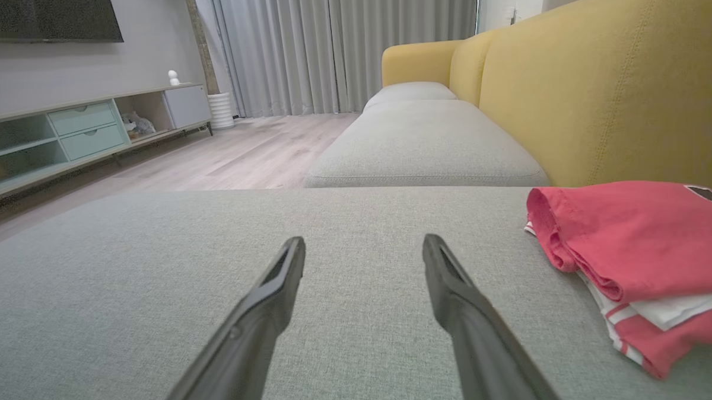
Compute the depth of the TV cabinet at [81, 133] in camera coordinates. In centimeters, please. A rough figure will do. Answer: Around 172 centimeters.
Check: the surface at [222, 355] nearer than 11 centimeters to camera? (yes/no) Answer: Yes.
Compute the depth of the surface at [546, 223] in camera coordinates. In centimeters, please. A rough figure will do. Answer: Around 27 centimeters.
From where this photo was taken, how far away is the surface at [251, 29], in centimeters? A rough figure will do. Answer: Around 353 centimeters.
